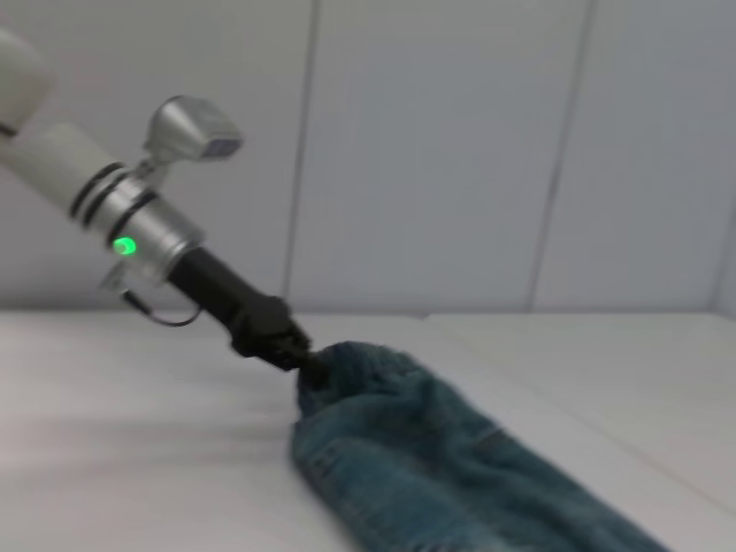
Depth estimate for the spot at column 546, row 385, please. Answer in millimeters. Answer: It's about 758 mm away.
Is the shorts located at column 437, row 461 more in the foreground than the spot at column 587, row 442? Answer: yes
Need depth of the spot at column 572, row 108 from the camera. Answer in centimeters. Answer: 99.0 cm, roughly.
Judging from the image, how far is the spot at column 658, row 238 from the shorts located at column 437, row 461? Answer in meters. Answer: Estimated: 0.766 m.
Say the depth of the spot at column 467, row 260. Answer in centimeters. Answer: I'd say 99.3 cm.
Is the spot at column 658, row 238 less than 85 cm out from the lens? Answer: no
